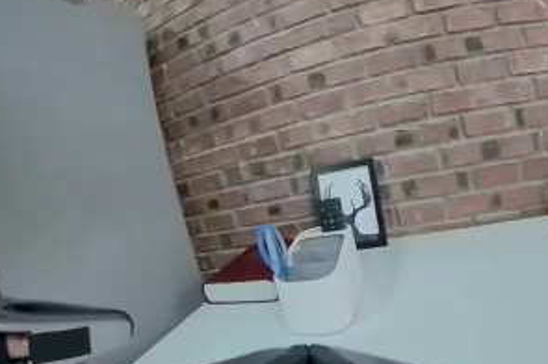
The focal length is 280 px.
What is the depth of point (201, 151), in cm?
77.2
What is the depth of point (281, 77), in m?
0.657
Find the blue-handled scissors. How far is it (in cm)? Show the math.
Pixel: (270, 244)
Edges: (264, 226), (282, 279)
Size in the image = √((282 − 264)² + (279 − 226)²) = 56 px
True size ≈ 7.8 cm
Depth = focal length × true size ÷ size in the image = 280 × 7.8 ÷ 56 = 39.0 cm
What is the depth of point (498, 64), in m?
0.515
